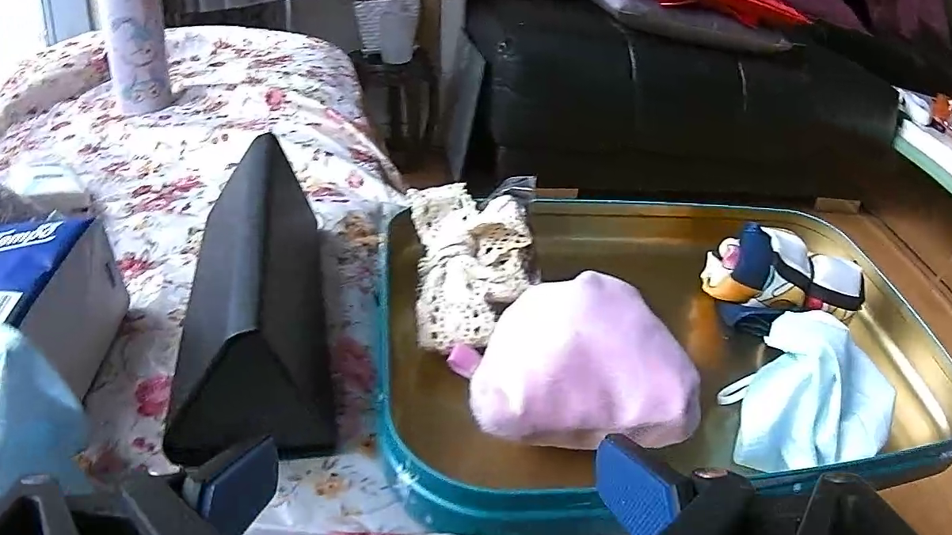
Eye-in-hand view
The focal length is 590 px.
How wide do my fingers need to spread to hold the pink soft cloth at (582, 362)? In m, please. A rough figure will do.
0.06 m.
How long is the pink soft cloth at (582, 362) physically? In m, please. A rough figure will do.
0.09 m.
